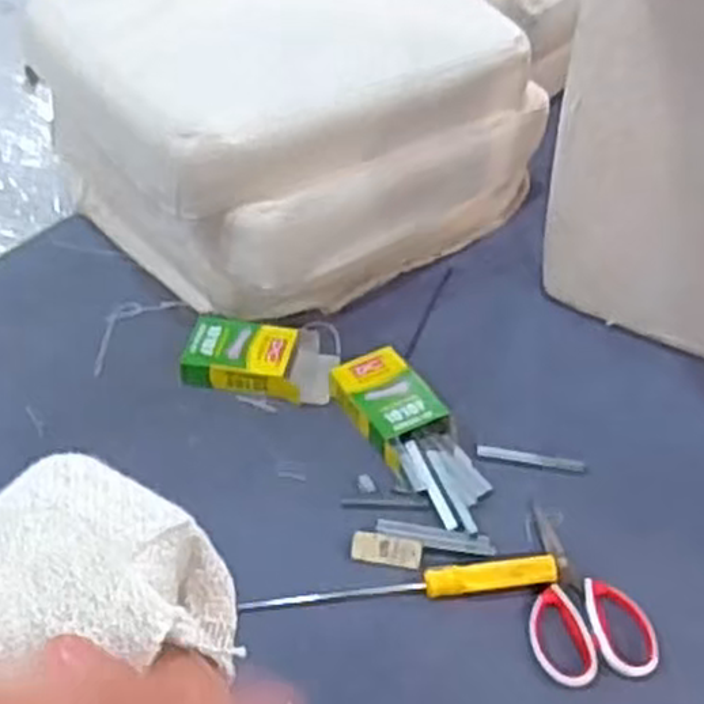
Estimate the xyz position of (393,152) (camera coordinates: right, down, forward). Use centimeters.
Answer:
(4.1, -20.0, 103.7)

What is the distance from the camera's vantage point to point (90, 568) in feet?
1.152

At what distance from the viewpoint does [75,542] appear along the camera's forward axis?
35.5 centimetres

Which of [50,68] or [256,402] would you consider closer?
[256,402]

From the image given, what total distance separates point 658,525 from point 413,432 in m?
0.238

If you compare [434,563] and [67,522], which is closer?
[67,522]

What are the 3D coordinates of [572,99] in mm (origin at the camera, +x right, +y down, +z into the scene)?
(214, -244, 1010)

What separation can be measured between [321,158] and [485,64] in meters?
0.229

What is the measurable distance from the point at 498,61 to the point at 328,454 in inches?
17.98

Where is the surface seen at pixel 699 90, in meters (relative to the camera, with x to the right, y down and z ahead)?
(0.311, -0.234, 0.937)

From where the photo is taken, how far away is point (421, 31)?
1105mm

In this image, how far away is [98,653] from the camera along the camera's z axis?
0.336 metres

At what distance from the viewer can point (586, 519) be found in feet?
3.028

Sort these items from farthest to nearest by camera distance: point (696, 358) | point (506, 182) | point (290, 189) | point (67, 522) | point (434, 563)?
point (506, 182), point (696, 358), point (290, 189), point (434, 563), point (67, 522)

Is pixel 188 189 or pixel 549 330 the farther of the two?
pixel 549 330

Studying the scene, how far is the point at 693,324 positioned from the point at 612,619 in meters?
0.349

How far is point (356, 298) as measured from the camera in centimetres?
114.3

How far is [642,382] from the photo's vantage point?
1050 mm

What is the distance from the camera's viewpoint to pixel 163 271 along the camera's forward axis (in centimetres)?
117.2

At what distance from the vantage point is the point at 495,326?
3.688ft

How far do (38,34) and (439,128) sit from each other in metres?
0.467

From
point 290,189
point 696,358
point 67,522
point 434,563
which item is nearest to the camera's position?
point 67,522

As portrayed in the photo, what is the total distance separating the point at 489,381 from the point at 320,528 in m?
0.256
